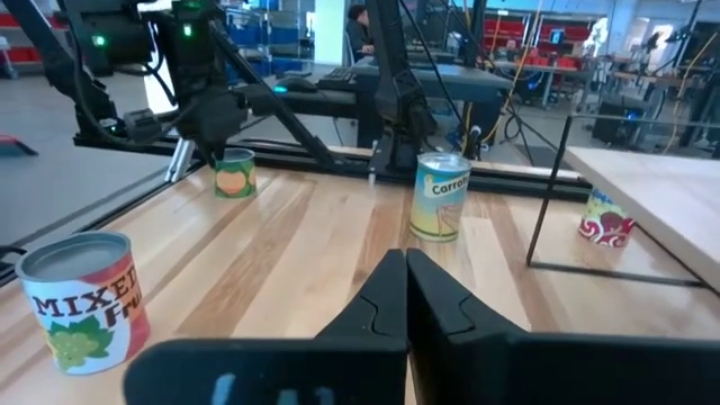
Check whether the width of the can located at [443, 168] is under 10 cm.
yes
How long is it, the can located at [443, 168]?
11.5 cm
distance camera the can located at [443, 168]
43.5 cm
